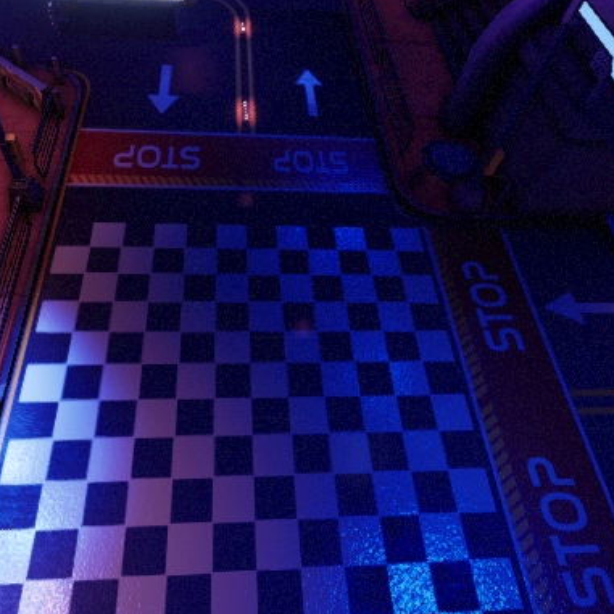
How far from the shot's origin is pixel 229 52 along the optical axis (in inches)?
789

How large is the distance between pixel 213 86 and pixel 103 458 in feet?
45.5

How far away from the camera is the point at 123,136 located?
661 inches

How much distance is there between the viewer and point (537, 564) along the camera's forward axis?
39.9ft

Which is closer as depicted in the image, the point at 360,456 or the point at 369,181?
the point at 360,456

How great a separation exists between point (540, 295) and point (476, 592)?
8321 millimetres

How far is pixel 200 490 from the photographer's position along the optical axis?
461 inches

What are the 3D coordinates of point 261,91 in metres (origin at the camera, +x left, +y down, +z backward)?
(1.79, -8.40, -19.04)

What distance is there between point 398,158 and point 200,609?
14278 mm

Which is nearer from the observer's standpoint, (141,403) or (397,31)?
(141,403)

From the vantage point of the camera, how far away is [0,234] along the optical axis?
13912 millimetres

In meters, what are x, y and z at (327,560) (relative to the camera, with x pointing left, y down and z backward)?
(-0.37, 5.21, -11.49)

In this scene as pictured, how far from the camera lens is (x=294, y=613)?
10.9 meters

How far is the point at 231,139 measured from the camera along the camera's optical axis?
17.5m

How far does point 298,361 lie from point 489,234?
785 cm

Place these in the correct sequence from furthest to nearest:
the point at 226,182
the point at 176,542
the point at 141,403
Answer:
the point at 226,182 > the point at 141,403 > the point at 176,542

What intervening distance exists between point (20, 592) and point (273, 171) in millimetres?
12900

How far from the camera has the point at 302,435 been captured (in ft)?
41.6

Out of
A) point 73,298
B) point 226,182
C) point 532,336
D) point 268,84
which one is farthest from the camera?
point 268,84

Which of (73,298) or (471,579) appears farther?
(73,298)

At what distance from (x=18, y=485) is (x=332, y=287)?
29.8ft

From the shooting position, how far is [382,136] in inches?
723

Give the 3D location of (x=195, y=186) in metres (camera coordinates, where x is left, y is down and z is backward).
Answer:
(3.64, -3.97, -16.13)
